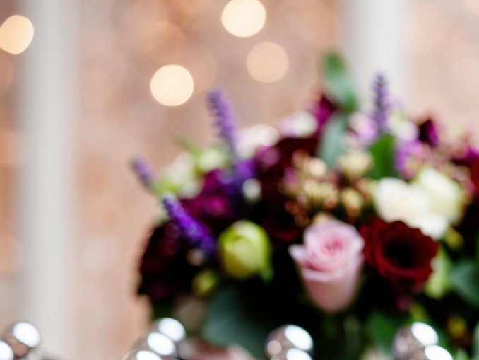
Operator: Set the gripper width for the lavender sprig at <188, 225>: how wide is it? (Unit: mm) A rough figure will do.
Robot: About 11 millimetres.
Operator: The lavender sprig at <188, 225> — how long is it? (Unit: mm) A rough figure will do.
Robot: About 41 millimetres.
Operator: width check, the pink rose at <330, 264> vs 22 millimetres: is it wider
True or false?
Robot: True.
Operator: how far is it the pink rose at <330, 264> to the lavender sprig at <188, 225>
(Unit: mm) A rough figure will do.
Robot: About 87 millimetres, straight-line.
